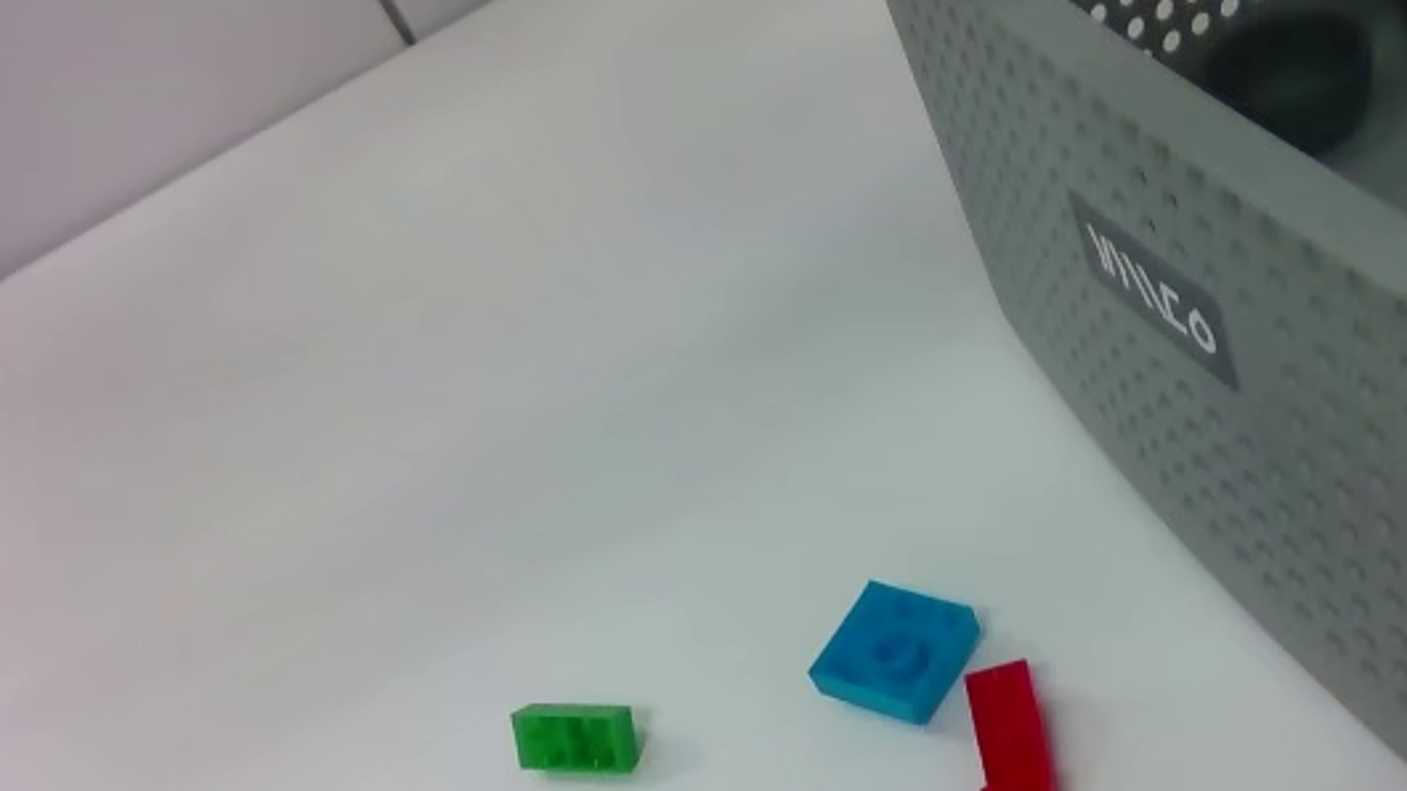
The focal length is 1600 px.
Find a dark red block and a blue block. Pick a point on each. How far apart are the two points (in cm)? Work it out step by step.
Dark red block: at (1015, 760), depth ≈ 36.7 cm
Blue block: at (893, 648), depth ≈ 40.0 cm
Difference across the image ≈ 3.7 cm
Depth difference = 40.0 − 36.7 = 3.3 cm
Straight-line distance = √(difference across the image² + depth difference²) = √(3.7² + 3.3²) = 5.0 cm
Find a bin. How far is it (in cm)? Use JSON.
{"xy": [1376, 489], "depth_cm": 26.5}
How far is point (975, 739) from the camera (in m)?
0.386
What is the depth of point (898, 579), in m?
0.427
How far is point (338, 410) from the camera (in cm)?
57.3
